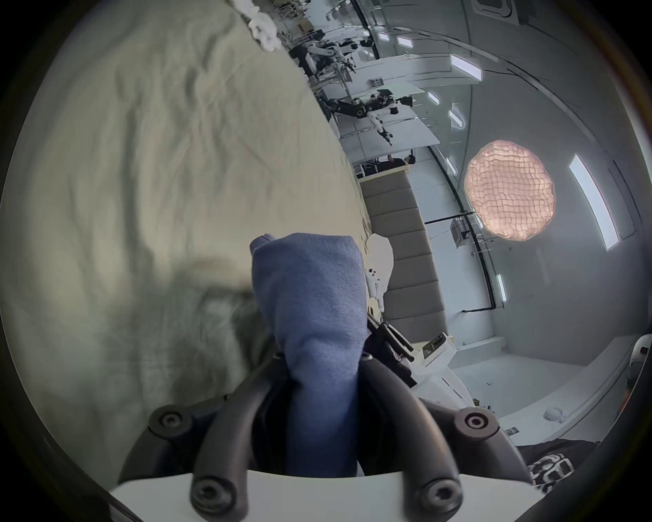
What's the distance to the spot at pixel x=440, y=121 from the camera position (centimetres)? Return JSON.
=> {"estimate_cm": 562.3}
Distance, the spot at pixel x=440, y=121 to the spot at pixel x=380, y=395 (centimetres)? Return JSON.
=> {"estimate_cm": 930.3}
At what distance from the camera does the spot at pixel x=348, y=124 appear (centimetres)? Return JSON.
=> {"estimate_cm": 327.0}
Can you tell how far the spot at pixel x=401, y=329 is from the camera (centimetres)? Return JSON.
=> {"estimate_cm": 95.4}
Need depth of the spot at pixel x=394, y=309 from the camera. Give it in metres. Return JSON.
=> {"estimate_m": 1.003}
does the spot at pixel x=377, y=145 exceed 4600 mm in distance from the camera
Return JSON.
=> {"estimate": false}
